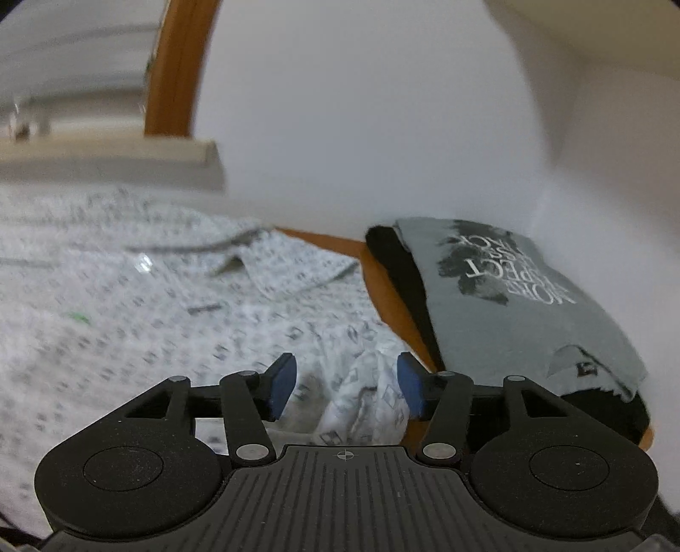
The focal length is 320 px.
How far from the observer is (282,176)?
1.375 feet

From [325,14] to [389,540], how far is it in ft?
1.570

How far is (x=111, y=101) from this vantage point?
0.364 m

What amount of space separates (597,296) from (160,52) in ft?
2.355

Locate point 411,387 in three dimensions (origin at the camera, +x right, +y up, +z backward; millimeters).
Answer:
(22, -36, -106)

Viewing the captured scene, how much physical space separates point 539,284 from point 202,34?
21.63 inches

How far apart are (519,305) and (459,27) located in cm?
40.1

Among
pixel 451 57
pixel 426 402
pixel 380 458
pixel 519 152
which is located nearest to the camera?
pixel 380 458

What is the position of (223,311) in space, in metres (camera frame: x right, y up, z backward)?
(-0.103, -0.022, -0.250)

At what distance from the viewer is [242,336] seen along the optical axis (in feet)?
0.741

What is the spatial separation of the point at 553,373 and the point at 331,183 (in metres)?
0.365

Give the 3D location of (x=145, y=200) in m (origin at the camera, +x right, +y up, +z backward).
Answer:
(-0.293, 0.121, -0.383)

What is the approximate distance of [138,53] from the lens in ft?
1.056

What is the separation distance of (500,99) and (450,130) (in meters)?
0.109

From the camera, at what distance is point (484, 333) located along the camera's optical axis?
0.269m

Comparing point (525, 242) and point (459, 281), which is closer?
point (459, 281)

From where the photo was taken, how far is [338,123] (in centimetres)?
39.3

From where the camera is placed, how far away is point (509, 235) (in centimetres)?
48.8

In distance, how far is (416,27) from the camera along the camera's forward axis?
329 mm

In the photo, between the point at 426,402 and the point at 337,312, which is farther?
the point at 337,312

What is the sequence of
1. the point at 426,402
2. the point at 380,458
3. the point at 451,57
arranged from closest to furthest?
1. the point at 380,458
2. the point at 426,402
3. the point at 451,57

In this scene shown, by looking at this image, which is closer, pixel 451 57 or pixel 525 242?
pixel 451 57

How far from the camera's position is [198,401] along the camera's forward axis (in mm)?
78
